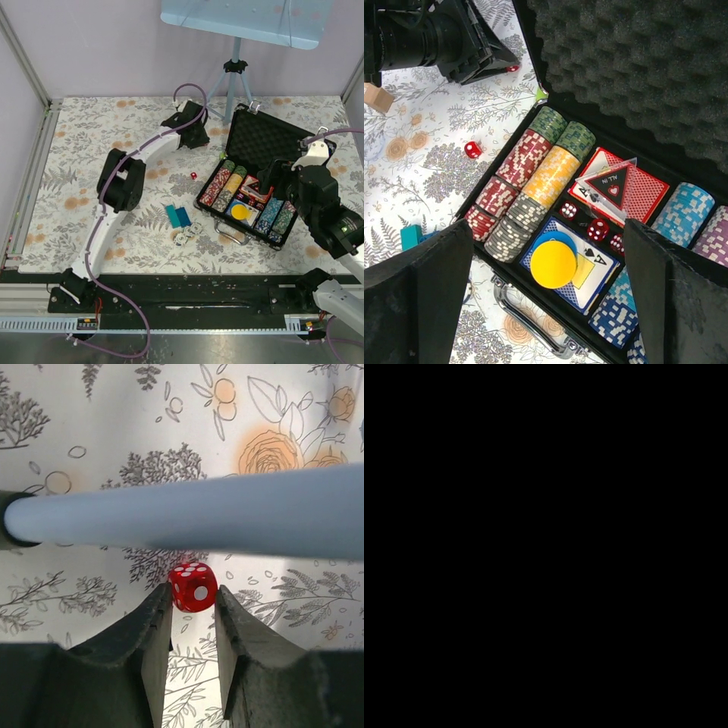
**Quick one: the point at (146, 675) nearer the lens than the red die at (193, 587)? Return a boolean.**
True

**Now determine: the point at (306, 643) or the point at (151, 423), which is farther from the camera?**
The point at (306, 643)

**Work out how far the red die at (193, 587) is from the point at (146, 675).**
Approx. 0.073 metres

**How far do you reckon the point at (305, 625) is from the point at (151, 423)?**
Approx. 0.146 metres

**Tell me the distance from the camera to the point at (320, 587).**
Approx. 0.194 metres

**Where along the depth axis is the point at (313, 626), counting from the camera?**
Approx. 0.199 metres

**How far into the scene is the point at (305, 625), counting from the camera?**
Approx. 0.195 metres

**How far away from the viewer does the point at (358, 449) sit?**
Approx. 0.182 metres

